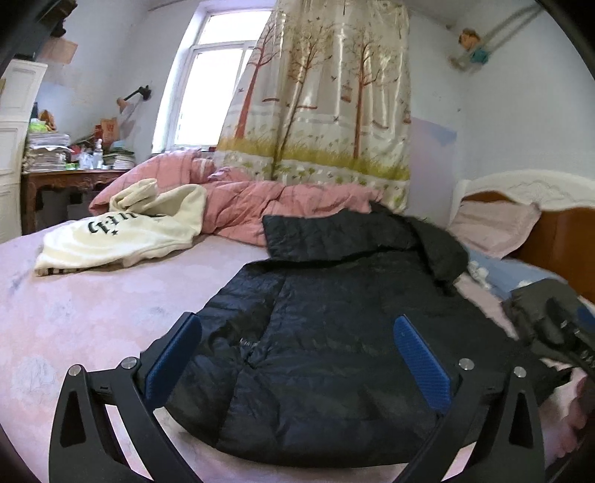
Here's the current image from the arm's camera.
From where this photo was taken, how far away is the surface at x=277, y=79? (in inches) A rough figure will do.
The camera is 42 inches from the surface at x=277, y=79.
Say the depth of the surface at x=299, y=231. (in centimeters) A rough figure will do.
Its depth is about 63 centimeters.
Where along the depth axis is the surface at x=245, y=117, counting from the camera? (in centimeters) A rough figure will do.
About 117 centimeters.
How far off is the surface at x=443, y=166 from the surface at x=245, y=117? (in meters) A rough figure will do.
It's about 1.35 meters.
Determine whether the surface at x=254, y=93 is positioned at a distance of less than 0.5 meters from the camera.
No
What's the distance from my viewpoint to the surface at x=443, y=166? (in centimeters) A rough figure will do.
It's 128 centimeters away.
